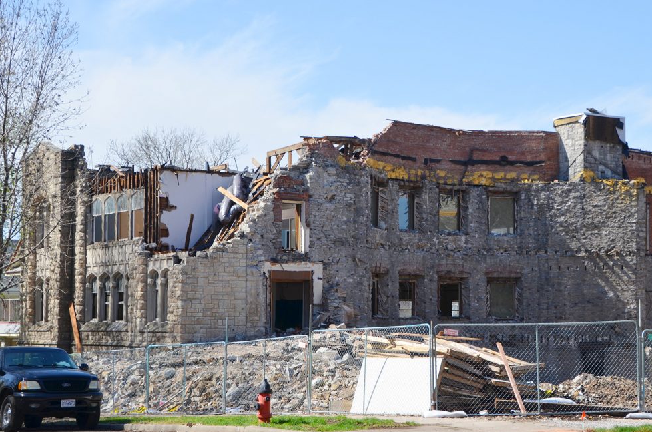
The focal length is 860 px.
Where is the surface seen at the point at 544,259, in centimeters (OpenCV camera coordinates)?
(833, 165, 3277)

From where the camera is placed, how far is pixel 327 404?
1875 cm

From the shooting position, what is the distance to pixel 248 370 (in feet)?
73.4

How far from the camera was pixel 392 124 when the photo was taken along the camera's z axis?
31.1m

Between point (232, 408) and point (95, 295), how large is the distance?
1657 centimetres

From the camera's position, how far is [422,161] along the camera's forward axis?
3185 cm

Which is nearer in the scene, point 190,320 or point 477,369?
point 477,369

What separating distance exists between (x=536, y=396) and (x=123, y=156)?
153 feet

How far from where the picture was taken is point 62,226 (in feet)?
119

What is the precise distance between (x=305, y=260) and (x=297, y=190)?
2.31 metres

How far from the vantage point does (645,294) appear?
3240 centimetres

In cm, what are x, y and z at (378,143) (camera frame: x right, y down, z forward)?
(187, -256, 3055)

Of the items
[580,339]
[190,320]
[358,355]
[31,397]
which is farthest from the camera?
[580,339]

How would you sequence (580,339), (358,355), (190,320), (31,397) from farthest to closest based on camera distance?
(580,339), (190,320), (358,355), (31,397)

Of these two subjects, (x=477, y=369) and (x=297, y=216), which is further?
(x=297, y=216)

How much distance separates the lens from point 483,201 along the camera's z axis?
32668 mm

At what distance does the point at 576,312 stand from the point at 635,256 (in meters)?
2.95

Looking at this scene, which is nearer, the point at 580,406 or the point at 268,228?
the point at 580,406

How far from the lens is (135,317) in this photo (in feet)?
102

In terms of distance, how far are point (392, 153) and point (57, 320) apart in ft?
52.5

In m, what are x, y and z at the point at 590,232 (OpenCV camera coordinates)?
(9.94, 0.63, 32.30)

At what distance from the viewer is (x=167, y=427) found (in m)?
16.4

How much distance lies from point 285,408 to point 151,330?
444 inches
